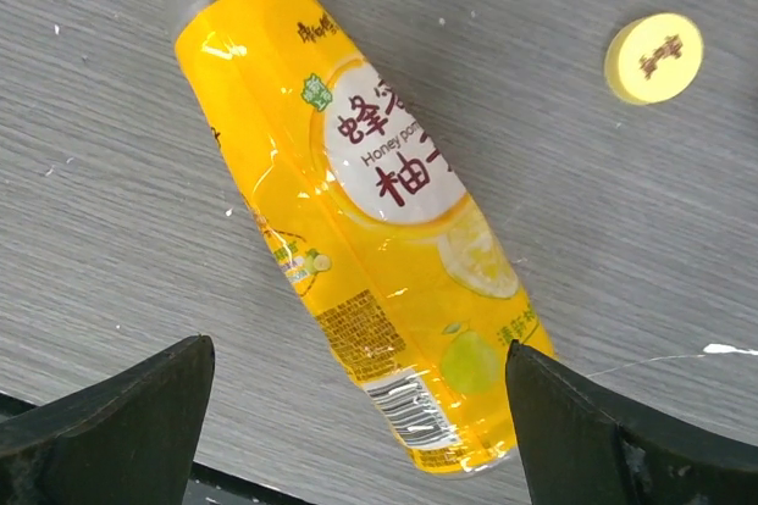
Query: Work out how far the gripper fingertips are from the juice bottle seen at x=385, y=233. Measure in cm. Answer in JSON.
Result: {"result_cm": 4.1}
